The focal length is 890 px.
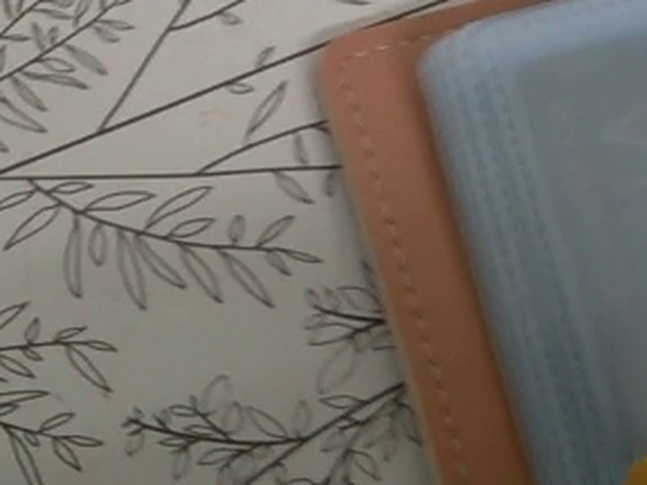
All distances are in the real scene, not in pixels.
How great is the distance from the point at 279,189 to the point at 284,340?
1.9cm

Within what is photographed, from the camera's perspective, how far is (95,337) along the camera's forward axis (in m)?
0.111

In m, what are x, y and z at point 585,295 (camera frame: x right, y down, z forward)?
(0.030, 0.006, 0.111)

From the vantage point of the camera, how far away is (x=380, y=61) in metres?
0.118

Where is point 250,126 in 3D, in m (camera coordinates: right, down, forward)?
(-0.010, -0.015, 0.115)

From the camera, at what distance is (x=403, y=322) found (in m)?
0.115

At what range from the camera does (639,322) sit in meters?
0.111

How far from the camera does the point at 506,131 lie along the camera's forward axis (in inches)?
4.36

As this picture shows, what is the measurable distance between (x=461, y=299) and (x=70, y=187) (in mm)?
51

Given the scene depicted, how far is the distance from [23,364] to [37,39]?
42mm

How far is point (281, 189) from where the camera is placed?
116 millimetres

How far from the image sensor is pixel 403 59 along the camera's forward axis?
0.386ft

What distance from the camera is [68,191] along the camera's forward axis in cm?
11.1

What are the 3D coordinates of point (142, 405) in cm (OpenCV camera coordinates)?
(-2.3, 2.1, 11.1)

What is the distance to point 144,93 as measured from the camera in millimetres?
113

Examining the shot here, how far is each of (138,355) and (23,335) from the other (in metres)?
0.015

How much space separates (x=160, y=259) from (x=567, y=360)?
5.0 cm

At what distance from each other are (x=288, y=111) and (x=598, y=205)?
0.039 m
